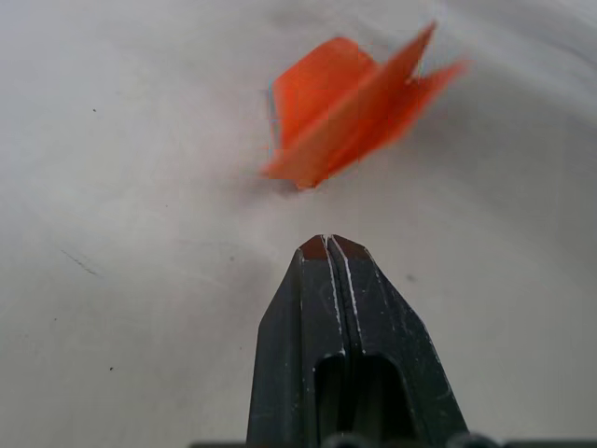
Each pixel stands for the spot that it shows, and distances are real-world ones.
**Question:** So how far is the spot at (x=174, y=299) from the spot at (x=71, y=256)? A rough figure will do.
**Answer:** I get 4 cm.

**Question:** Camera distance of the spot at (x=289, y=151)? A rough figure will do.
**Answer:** Looks like 14 cm.

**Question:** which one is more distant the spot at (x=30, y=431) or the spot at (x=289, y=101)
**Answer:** I think the spot at (x=289, y=101).

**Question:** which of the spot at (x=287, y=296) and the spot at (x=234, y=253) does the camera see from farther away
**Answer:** The spot at (x=234, y=253) is deeper.

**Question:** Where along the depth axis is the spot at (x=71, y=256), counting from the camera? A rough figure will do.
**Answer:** Estimated at 11 cm.

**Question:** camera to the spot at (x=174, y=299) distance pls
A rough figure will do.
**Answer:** That's 11 cm.

